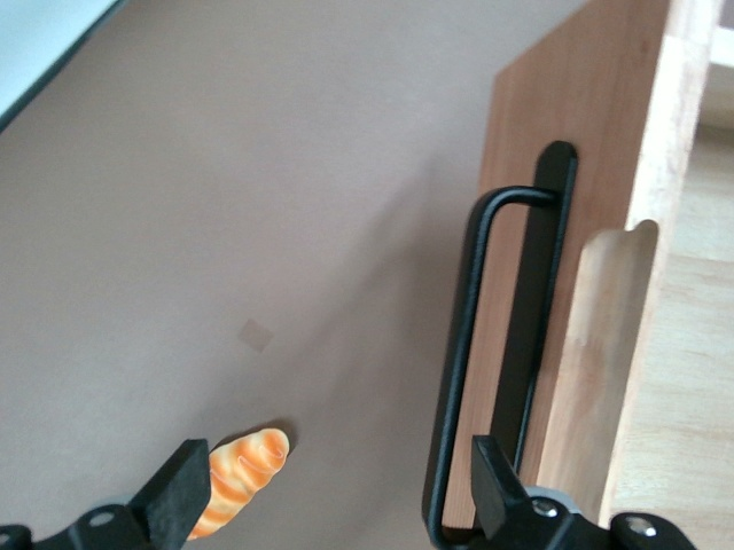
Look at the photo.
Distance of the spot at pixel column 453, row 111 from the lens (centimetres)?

43 centimetres

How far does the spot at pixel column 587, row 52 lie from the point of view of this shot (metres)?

0.18 metres

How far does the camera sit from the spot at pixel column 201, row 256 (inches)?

16 inches

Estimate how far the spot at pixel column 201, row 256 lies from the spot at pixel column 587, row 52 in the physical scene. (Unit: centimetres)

35 centimetres

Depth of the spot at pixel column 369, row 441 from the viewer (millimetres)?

465 millimetres

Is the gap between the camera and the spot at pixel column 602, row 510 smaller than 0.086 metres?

no

